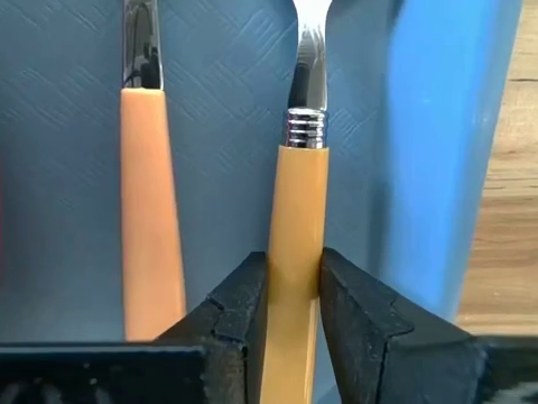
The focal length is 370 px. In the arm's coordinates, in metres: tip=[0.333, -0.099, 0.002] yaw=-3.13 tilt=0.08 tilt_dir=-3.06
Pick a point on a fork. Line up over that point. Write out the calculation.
Fork: pixel (151, 192)
Where the gripper would land: (296, 265)
Error right in the picture ≈ -0.040 m
Error up in the picture ≈ 0.025 m
Picture right, in the arm's axes = (cos(yaw), sin(yaw)) = (cos(-3.13), sin(-3.13)) = (-1.000, -0.012)
Picture up, in the arm's axes = (-sin(yaw), cos(yaw)) = (0.012, -1.000)
Move = error right · picture right + error up · picture up = -0.040 · (-1.000, -0.012) + 0.025 · (0.012, -1.000) = (0.040, -0.025) m
New position = tip + move = (0.333, -0.099) + (0.040, -0.025) = (0.373, -0.124) m
Length of the move = √(0.040² + (-0.025)²) = 0.047 m
Lined up already (within 0.02 m)? 0.047 ≥ 0.02, so no
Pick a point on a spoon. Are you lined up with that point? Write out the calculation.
Spoon: pixel (295, 213)
Where the gripper would land: (296, 265)
Error right in the picture ≈ -0.002 m
Error up in the picture ≈ 0.020 m
Picture right, in the arm's axes = (cos(yaw), sin(yaw)) = (cos(-3.13), sin(-3.13)) = (-1.000, -0.012)
Picture up, in the arm's axes = (-sin(yaw), cos(yaw)) = (0.012, -1.000)
Move = error right · picture right + error up · picture up = -0.002 · (-1.000, -0.012) + 0.020 · (0.012, -1.000) = (0.002, -0.020) m
New position = tip + move = (0.333, -0.099) + (0.002, -0.020) = (0.335, -0.119) m
Length of the move = √(0.002² + (-0.020)²) = 0.02010 m
Lined up (within 0.02 m)? 0.02010 ≥ 0.02, so no
